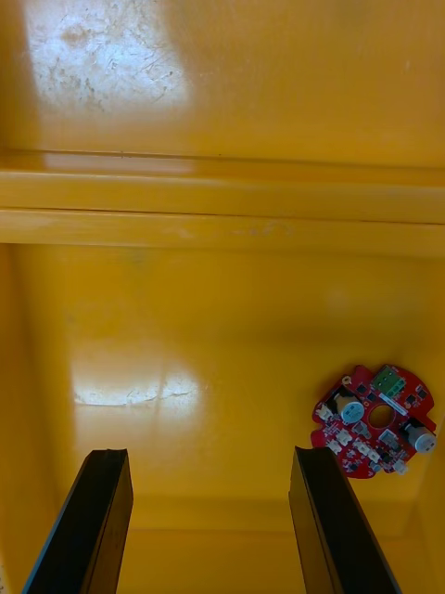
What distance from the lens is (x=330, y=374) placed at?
0.830 ft

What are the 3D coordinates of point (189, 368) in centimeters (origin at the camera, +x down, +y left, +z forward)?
(5.6, 1.7, 25.2)

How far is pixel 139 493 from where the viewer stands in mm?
297

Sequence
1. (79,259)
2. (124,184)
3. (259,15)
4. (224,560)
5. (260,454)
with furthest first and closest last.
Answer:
(224,560)
(260,454)
(79,259)
(259,15)
(124,184)

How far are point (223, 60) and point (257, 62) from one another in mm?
17

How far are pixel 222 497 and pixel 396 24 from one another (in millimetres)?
335

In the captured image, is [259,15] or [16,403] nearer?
[259,15]

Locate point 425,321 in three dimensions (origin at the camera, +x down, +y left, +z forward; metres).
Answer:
(0.022, -0.140, 0.238)

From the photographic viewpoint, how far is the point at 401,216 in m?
0.150

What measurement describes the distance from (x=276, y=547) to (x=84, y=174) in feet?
1.090

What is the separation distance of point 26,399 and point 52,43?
0.216 metres

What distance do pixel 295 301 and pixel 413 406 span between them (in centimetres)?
12.2

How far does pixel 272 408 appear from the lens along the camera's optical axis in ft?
0.866

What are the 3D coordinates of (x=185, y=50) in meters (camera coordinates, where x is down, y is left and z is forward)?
(-0.121, 0.014, 0.184)

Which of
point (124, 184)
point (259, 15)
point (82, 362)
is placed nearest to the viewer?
point (124, 184)

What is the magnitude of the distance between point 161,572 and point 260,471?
0.122 m

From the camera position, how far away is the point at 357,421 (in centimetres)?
23.8

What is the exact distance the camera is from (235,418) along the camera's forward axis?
0.267 meters

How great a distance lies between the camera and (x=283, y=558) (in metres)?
0.306

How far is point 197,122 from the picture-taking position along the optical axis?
19.6cm

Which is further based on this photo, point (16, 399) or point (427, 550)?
point (427, 550)

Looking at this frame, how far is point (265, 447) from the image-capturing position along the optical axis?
277 mm
